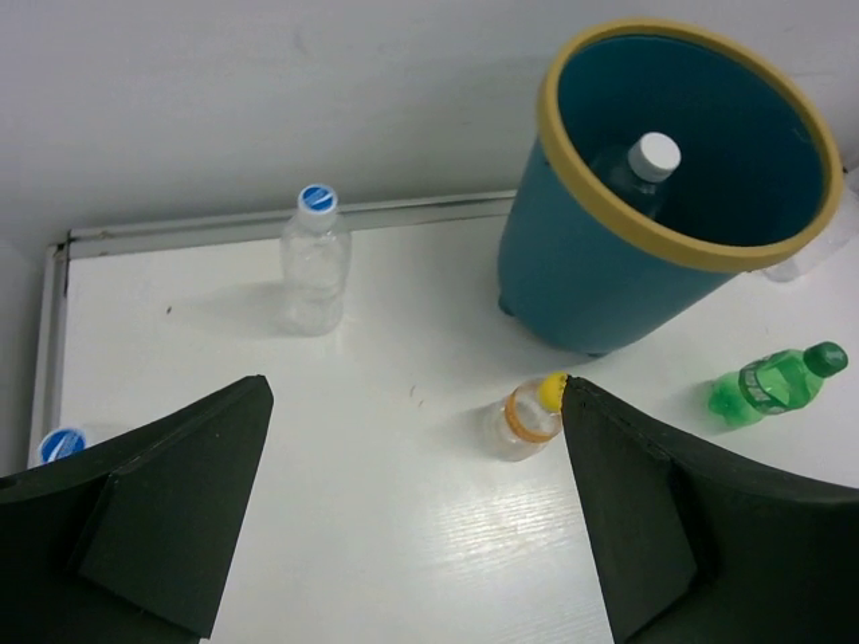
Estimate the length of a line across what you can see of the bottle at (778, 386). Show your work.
True size ≈ 5.9 cm
Edges: (769, 356), (787, 411)
Apparent size = √((787 − 769)² + (411 − 356)²) = 58 px
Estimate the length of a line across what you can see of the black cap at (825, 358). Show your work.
True size ≈ 3.0 cm
Edges: (818, 343), (833, 373)
Apparent size = √((833 − 818)² + (373 − 343)²) = 34 px
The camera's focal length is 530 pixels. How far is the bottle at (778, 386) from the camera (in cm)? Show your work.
Distance = focal length × true size / apparent size = 530 × 5.9 / 58 = 53.9 cm
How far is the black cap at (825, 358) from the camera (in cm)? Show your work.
Distance = focal length × true size / apparent size = 530 × 3.0 / 34 = 46.8 cm
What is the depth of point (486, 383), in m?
0.591
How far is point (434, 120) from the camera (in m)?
0.614
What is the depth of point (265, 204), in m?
0.676
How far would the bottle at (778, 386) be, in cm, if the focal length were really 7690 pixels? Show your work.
Distance = focal length × true size / apparent size = 7690 × 5.9 / 58 = 782.3 cm
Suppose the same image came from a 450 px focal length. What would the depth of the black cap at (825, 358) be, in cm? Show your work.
Distance = focal length × true size / apparent size = 450 × 3.0 / 34 = 39.7 cm
